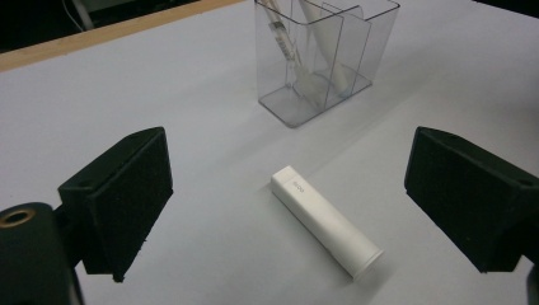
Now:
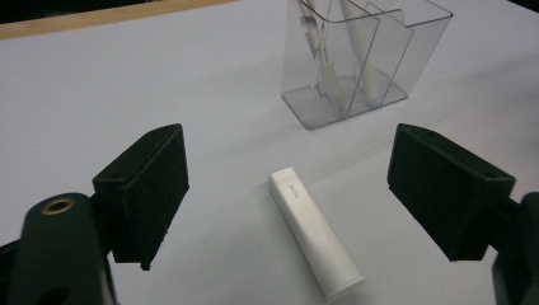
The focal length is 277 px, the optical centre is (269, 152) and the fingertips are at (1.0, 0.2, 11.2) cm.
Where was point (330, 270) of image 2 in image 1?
[351, 251]
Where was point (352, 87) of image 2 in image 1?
[325, 82]
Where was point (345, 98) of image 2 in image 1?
[320, 93]
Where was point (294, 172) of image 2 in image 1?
[293, 169]
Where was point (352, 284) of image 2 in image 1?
[374, 258]
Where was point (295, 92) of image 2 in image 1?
[272, 94]
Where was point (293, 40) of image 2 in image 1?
[262, 45]
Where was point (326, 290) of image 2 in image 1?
[351, 271]
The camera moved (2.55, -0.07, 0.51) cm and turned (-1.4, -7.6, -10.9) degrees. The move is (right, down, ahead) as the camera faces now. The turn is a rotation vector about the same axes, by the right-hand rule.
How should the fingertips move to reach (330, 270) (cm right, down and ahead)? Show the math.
Match in image 1: (351, 251)
Lens distortion: small
Corrected for the turn = (351, 251) rotated by (1.4, 7.6, 10.9) degrees = (371, 265)
Parallax in x = 371 - 330 = 41 px
Pixels from centre = 371 - 269 = 102 px
Depth = (focal length * move right - pixels from centre * move ahead) / parallax = (277 * 2.55 - 102 * 0.51) / 41 = (706.35 - 52.02) / 41 = 654.33 / 41 = 16.0 cm
Right of the camera = (x - centre x) * depth / focal length = (330 - 269) * 16.0 / 277 = 3.5 cm
Down from the camera = (y - centre y) * depth / focal length = (270 - 152) * 16.0 / 277 = 6.8 cm
From the fingertips = (right, down, depth) - fingertips = (3.5, 6.8, 16.0) - (1.0, 0.2, 11.2) = (2.5, 6.6, 4.8) cm
Is that point where the fingertips would close? no
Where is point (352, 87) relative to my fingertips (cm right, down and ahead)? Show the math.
Match in image 1: (325, 82)
Lens distortion: small
Corrected for the turn = (325, 82) rotated by (1.4, 7.6, 10.9) degrees = (379, 88)
Parallax in x = 379 - 352 = 27 px
Pixels from centre = 379 - 269 = 110 px
Depth = (focal length * move right - pixels from centre * move ahead) / parallax = (277 * 2.55 - 110 * 0.51) / 27 = (706.35 - 56.1) / 27 = 650.25 / 27 = 24.1 cm
Right of the camera = (x - centre x) * depth / focal length = (352 - 269) * 24.1 / 277 = 7.2 cm
Down from the camera = (y - centre y) * depth / focal length = (87 - 152) * 24.1 / 277 = -5.7 cm
From the fingertips = (right, down, depth) - fingertips = (7.2, -5.7, 24.1) - (1.0, 0.2, 11.2) = (6.2, -5.9, 12.9) cm
Is that point where the fingertips would close? no
